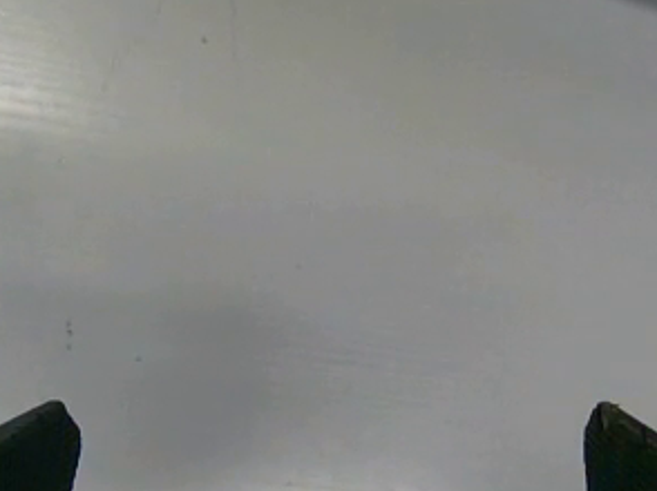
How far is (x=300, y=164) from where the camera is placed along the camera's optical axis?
37.1 centimetres

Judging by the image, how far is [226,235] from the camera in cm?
36.3

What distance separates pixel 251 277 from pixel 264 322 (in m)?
0.02

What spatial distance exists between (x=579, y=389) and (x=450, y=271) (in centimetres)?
9.9

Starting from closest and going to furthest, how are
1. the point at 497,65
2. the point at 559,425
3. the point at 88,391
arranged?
the point at 88,391 → the point at 497,65 → the point at 559,425

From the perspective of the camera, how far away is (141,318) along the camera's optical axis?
13.92 inches

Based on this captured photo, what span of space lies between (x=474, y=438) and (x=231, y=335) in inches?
5.22

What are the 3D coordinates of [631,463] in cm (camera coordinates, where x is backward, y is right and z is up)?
(-11.7, 4.2, -3.0)

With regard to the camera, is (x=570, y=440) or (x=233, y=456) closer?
(x=233, y=456)

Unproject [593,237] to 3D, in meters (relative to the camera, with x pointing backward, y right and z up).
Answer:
(-0.427, 0.130, 0.003)

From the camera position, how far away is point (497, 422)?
1.374 feet

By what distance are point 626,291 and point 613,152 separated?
70mm

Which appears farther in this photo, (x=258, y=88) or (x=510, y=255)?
(x=510, y=255)

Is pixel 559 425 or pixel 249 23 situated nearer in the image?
pixel 249 23

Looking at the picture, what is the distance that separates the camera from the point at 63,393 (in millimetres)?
345

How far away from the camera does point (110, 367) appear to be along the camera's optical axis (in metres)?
0.35

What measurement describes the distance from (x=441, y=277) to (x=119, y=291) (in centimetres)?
14.3

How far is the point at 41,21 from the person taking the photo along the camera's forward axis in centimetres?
33.1

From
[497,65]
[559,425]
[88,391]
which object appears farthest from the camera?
[559,425]

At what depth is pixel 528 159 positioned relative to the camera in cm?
41.0

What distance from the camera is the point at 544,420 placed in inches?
16.87

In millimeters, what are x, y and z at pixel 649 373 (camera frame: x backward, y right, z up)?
(-449, 168, -67)

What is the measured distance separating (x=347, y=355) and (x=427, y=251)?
0.06 metres
